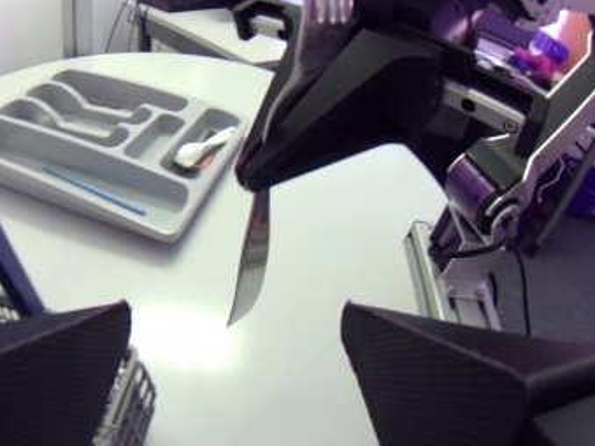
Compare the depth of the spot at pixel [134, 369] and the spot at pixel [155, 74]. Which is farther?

spot at pixel [155, 74]

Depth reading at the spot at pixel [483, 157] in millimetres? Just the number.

369

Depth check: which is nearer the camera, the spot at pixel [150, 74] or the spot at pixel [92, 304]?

spot at pixel [92, 304]

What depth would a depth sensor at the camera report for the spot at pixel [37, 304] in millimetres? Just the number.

189

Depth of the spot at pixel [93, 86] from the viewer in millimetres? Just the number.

592

